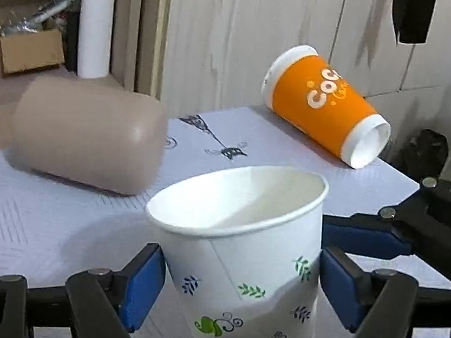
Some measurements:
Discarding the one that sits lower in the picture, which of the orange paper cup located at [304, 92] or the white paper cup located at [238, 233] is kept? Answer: The orange paper cup
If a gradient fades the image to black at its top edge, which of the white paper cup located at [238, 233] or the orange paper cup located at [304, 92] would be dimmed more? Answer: The orange paper cup
